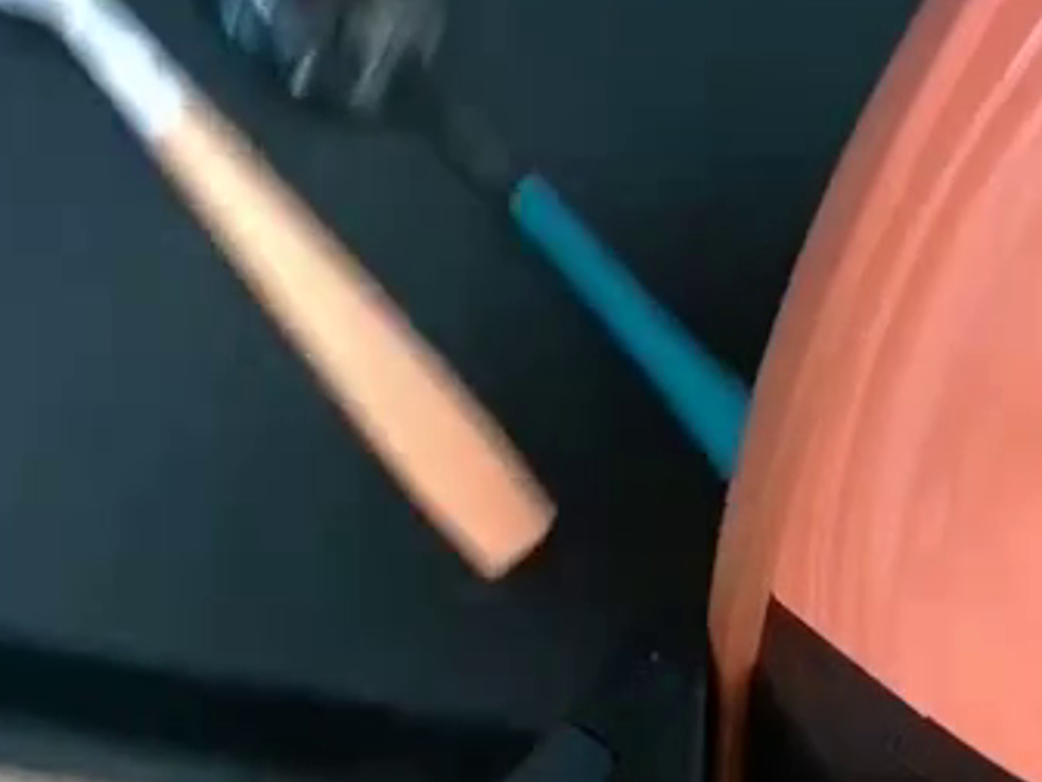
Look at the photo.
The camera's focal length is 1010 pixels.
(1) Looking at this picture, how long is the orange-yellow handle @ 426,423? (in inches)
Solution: around 4.5 inches
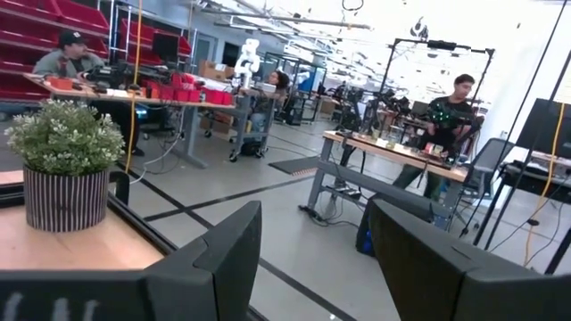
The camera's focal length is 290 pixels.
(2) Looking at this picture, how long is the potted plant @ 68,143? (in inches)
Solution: around 9.4 inches
